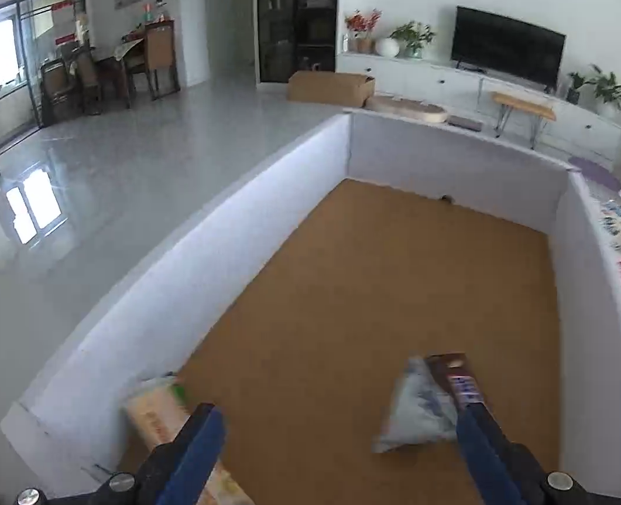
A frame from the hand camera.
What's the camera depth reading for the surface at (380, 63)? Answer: 2.57 meters or so.
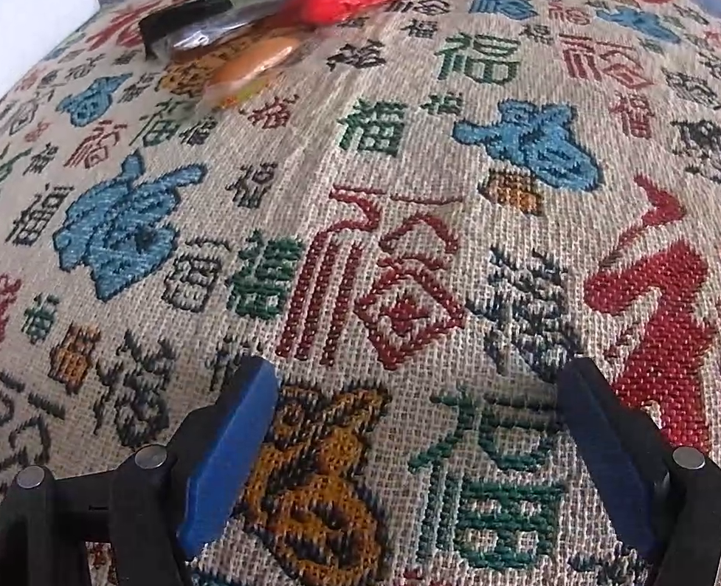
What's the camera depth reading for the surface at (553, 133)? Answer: 0.17 meters or so.
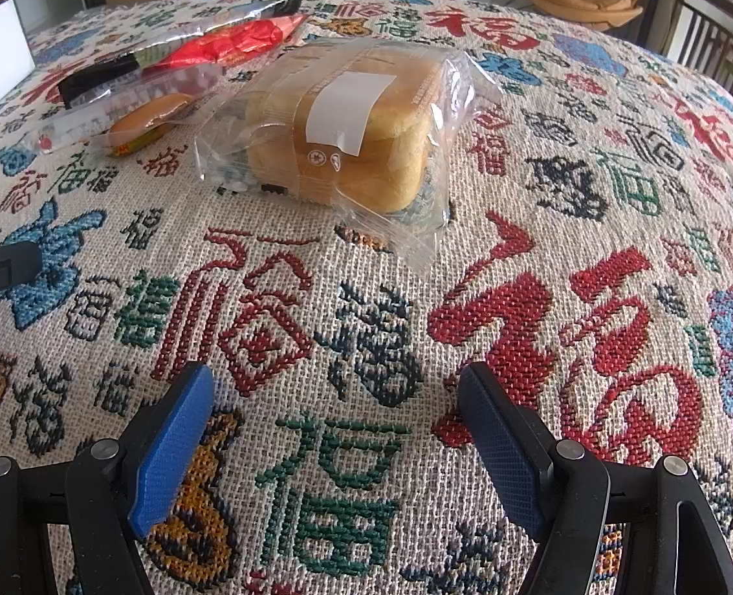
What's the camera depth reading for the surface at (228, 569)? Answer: 0.08 meters or so.
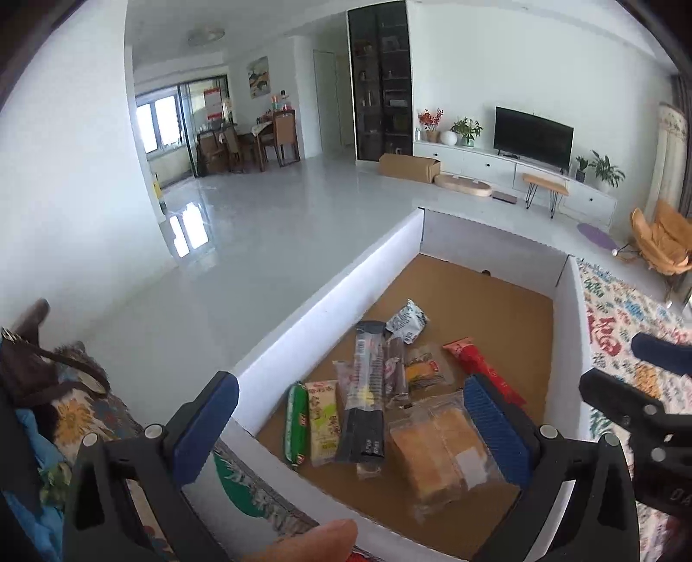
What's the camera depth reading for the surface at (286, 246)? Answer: 1.72 meters or so.
